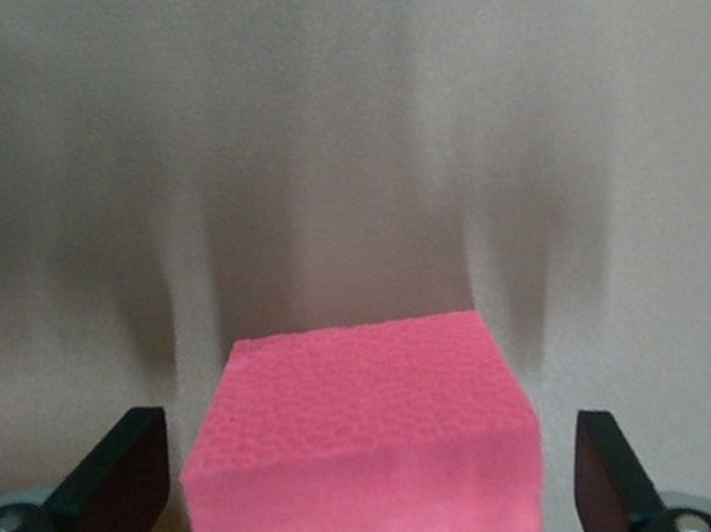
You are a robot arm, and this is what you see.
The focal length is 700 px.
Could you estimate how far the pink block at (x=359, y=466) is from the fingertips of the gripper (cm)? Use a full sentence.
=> The straight-line distance between the gripper tips and the pink block at (x=359, y=466) is 5.7 cm.
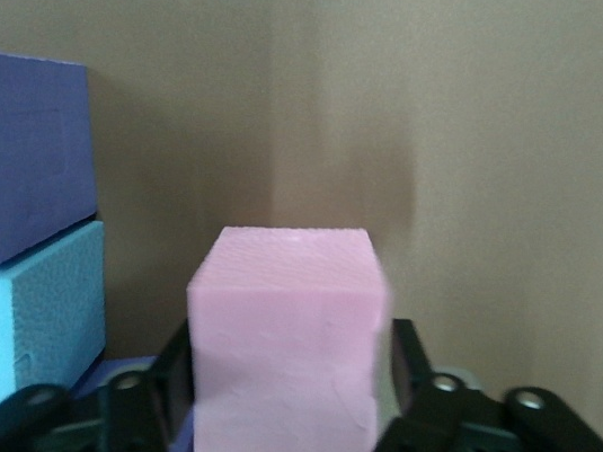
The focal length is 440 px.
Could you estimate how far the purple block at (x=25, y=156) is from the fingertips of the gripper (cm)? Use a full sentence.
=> The straight-line distance between the gripper tips and the purple block at (x=25, y=156) is 11.4 cm.
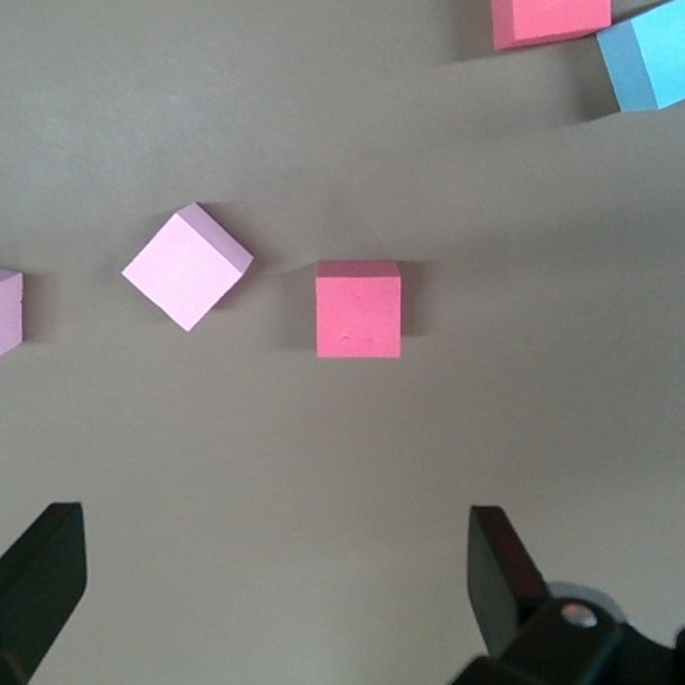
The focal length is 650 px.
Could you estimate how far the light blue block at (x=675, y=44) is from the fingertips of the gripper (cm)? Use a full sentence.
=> The straight-line distance between the gripper tips and the light blue block at (x=675, y=44) is 40.2 cm.
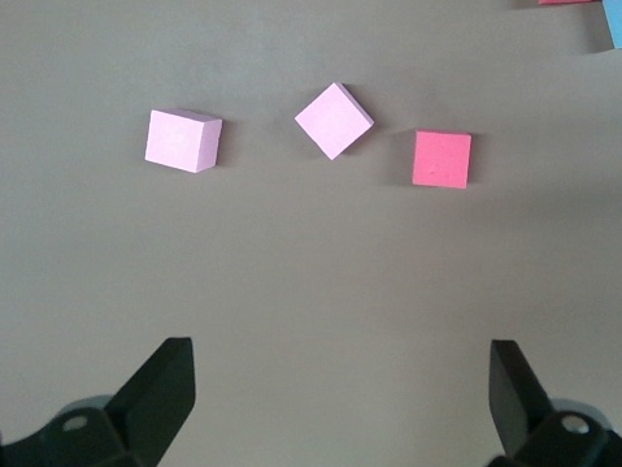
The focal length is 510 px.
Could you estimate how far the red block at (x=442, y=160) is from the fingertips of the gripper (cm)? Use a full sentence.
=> The straight-line distance between the gripper tips and the red block at (x=442, y=160) is 41.5 cm.
